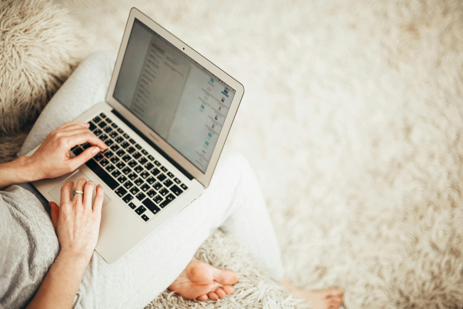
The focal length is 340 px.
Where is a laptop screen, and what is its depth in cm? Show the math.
Pixel: (172, 94)
Opposite edges: (129, 37), (214, 146)
Apparent span = sqrt((214 - 129)**2 + (146 - 37)**2) = 138 px
Physical span ~ 25.1 cm
Depth = focal length * physical span / apparent span = 340 * 25.1 / 138 = 61.8 cm
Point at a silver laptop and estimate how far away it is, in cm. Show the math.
Pixel: (152, 134)
Opposite edges: (109, 262), (183, 43)
Apparent span = sqrt((183 - 109)**2 + (262 - 43)**2) = 231 px
Physical span ~ 42.4 cm
Depth = focal length * physical span / apparent span = 340 * 42.4 / 231 = 62.4 cm
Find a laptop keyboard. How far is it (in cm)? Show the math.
Pixel: (131, 170)
Opposite edges: (88, 123), (166, 205)
Apparent span = sqrt((166 - 88)**2 + (205 - 123)**2) = 113 px
Physical span ~ 21.4 cm
Depth = focal length * physical span / apparent span = 340 * 21.4 / 113 = 64.4 cm
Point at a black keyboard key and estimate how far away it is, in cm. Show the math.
Pixel: (102, 174)
Opposite edges: (87, 160), (116, 187)
Apparent span = sqrt((116 - 87)**2 + (187 - 160)**2) = 40 px
Physical span ~ 7.4 cm
Depth = focal length * physical span / apparent span = 340 * 7.4 / 40 = 62.9 cm
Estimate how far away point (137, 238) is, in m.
0.578
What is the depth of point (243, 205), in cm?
73.4
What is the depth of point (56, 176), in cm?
62.7
